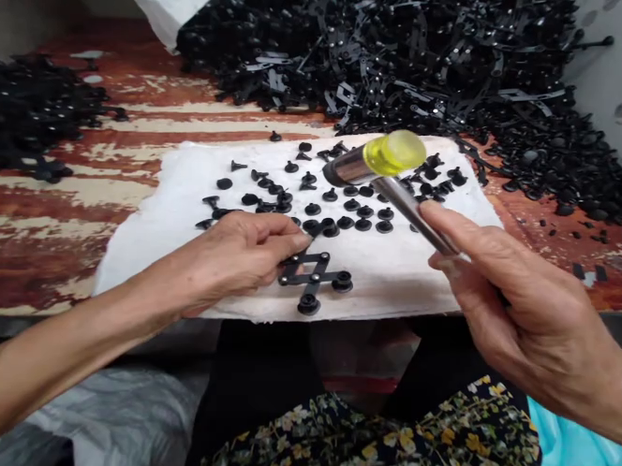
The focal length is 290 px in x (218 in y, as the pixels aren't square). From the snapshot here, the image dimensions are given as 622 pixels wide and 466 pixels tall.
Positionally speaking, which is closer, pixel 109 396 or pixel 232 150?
pixel 232 150

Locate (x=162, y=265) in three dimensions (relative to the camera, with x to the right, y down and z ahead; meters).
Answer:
(-0.078, 0.021, 0.174)

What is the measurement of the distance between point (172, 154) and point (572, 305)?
391 mm

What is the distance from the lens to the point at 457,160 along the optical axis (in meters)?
0.303

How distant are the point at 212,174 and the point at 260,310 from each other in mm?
187

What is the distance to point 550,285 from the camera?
12.1cm

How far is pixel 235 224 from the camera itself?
0.661ft

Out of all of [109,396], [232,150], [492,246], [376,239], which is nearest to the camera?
[492,246]

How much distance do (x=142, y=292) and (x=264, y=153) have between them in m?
0.230

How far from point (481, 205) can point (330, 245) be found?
15.8 centimetres

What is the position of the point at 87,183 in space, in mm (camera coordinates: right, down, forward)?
(-248, -77, 351)

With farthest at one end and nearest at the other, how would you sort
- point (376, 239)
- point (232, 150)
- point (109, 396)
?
point (109, 396) > point (232, 150) > point (376, 239)

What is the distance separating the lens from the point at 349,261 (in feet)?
0.835

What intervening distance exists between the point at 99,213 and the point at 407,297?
319 mm

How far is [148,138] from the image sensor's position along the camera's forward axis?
15.18 inches

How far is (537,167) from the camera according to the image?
1.005ft

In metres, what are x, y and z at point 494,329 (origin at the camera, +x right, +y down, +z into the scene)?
(0.088, 0.060, 0.141)

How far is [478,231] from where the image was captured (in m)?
0.131

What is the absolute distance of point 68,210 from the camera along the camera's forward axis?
1.086ft

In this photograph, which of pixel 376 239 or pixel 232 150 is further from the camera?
pixel 232 150

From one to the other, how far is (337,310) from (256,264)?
0.324 feet

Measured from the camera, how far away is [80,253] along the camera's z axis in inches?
11.96
